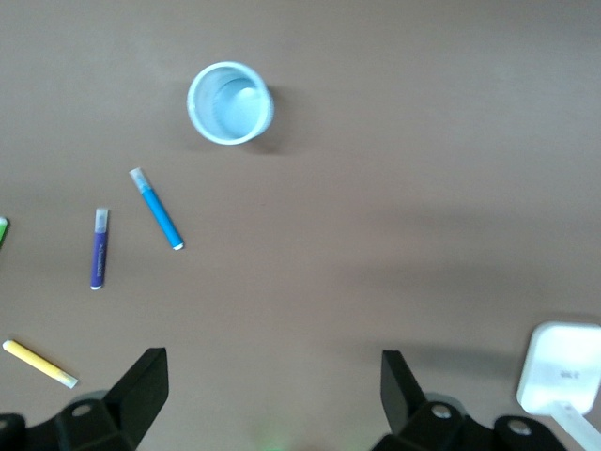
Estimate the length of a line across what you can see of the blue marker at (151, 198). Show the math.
Real span ≈ 13.3 cm
Opposite edges: (134, 169), (180, 248)
Span in pixels = √((180 − 134)² + (248 − 169)²) = 91 px
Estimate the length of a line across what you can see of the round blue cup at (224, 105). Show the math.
Real span ≈ 9.4 cm
Opposite edges: (192, 121), (265, 85)
Span in pixels = √((265 − 192)² + (121 − 85)²) = 81 px
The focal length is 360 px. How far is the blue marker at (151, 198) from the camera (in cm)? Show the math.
Distance = focal length × real span ÷ span in pixels = 360 × 13.3 ÷ 91 = 52.6 cm
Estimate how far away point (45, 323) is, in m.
0.592
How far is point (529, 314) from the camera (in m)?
0.576
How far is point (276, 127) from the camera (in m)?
0.507
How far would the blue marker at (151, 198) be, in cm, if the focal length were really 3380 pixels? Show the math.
Distance = focal length × real span ÷ span in pixels = 3380 × 13.3 ÷ 91 = 494.0 cm
